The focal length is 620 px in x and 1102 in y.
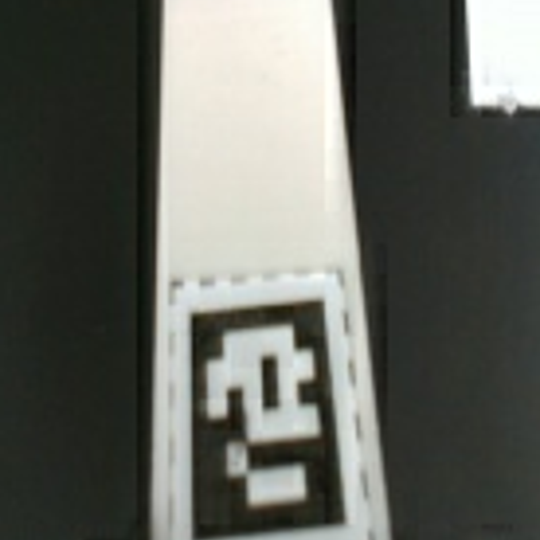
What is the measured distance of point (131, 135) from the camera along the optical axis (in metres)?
0.21

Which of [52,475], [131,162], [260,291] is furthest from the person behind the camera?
[131,162]

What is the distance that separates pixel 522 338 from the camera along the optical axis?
0.20 meters

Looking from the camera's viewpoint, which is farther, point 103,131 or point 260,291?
point 103,131

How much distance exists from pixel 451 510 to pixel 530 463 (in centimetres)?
2.5

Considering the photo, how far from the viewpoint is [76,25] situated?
21.7 centimetres

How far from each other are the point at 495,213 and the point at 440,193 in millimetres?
17

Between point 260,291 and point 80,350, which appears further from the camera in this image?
point 80,350

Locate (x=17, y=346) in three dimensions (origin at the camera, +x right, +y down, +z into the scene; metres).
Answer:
(-0.080, 0.014, 0.193)

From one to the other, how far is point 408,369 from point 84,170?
11.2 cm

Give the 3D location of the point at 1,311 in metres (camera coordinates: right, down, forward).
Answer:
(-0.086, 0.007, 0.195)

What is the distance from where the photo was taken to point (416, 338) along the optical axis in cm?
19.5

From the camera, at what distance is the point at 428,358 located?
0.19m

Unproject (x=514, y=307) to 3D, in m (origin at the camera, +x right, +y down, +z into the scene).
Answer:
(0.076, 0.006, 0.197)

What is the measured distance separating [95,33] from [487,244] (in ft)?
0.45

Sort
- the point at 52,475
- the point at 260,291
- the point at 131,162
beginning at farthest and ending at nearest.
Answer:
the point at 131,162, the point at 52,475, the point at 260,291

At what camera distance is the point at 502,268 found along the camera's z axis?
199 mm

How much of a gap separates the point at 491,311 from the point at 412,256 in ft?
0.08

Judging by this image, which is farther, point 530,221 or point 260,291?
point 530,221

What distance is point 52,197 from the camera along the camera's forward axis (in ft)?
0.67

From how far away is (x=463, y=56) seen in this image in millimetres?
214

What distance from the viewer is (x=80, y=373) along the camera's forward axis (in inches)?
7.53
